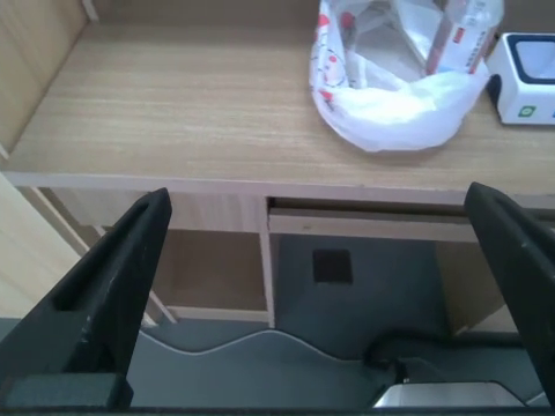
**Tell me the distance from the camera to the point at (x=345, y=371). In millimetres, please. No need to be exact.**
1004 millimetres

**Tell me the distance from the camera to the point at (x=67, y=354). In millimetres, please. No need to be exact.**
71 millimetres

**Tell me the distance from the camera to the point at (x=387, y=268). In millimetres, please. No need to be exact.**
1173 millimetres

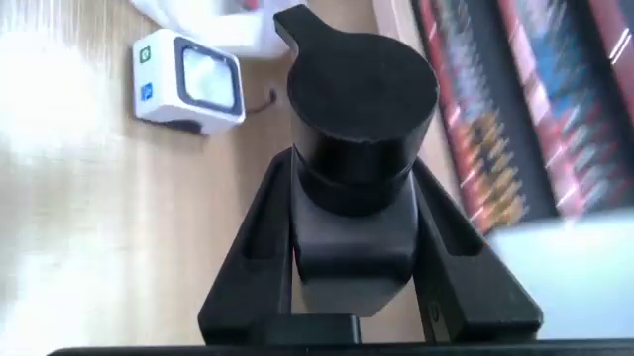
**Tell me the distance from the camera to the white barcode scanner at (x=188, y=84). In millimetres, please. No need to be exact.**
362 millimetres

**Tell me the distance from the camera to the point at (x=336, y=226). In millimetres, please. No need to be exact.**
85 millimetres

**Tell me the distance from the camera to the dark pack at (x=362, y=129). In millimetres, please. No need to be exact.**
62 millimetres

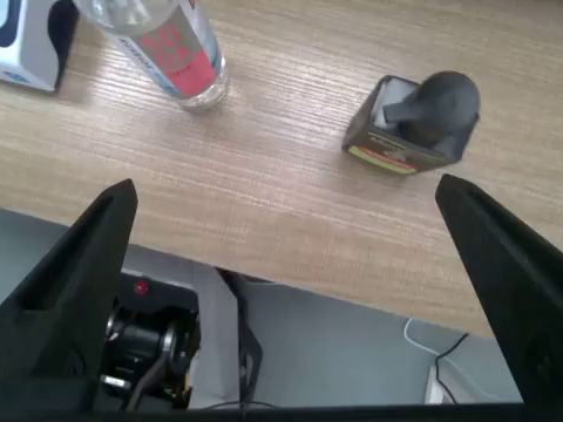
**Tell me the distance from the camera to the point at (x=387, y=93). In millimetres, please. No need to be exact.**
226 millimetres

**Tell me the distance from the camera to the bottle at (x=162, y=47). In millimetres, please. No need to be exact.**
204 millimetres

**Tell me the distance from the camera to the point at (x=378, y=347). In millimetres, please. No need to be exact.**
1094 millimetres

